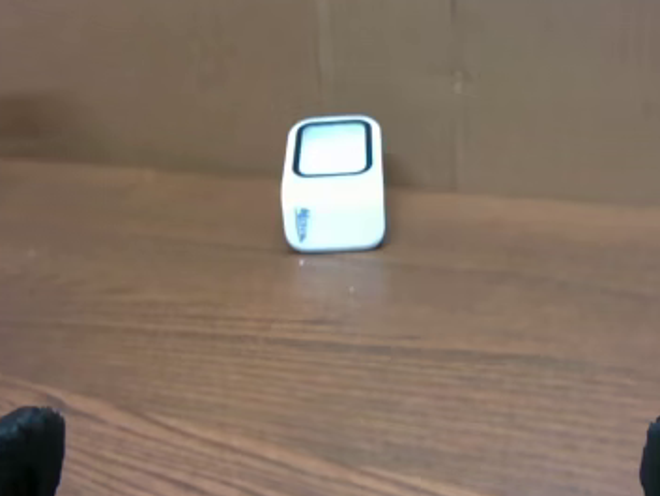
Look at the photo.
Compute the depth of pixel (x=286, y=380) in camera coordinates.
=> 40 cm, roughly.
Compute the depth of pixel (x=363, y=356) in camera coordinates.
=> 41 cm, roughly.
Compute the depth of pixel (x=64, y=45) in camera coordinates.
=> 79 cm, roughly.
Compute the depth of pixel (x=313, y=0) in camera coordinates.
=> 61 cm, roughly.
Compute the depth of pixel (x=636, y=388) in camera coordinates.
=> 36 cm, roughly.
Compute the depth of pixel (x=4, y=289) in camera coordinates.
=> 54 cm, roughly.
